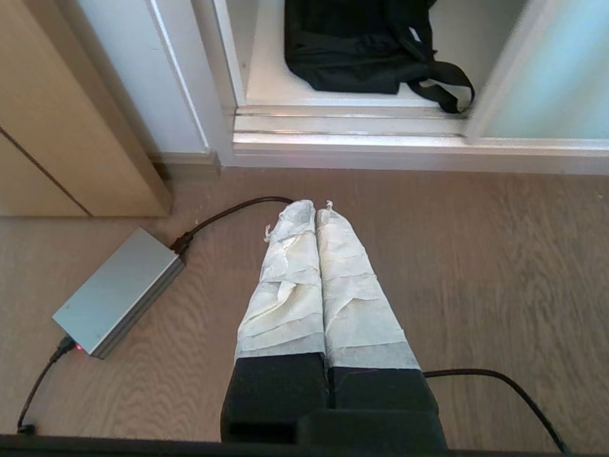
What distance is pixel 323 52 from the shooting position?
79.1 cm

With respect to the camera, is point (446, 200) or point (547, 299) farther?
point (446, 200)

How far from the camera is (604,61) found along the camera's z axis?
0.62m

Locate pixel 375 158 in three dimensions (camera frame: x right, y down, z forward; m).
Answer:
(0.140, -0.138, 0.837)

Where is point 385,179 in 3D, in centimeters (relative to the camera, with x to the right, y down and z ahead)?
(16.2, -9.9, 85.2)

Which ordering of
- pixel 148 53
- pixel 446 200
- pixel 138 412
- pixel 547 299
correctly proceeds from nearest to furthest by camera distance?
pixel 148 53
pixel 138 412
pixel 547 299
pixel 446 200

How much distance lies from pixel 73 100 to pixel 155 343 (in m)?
0.43

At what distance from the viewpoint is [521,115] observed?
2.407 feet

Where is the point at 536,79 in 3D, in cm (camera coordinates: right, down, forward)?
(35.3, -22.8, 65.6)

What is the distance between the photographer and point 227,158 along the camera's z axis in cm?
84.0

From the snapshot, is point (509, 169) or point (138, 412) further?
point (509, 169)

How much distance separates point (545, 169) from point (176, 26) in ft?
2.38

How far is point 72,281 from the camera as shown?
76.3 cm

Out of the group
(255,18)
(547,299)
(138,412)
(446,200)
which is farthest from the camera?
(255,18)

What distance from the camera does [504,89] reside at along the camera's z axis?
0.68 meters

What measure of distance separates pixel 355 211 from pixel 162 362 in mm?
453

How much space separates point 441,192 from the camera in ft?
2.75

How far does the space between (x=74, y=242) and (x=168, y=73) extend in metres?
0.41

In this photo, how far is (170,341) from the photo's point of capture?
0.71m

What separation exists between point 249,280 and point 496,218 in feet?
1.59

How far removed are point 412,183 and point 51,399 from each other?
0.78 meters

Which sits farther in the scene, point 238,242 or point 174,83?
point 238,242

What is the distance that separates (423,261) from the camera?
30.56 inches
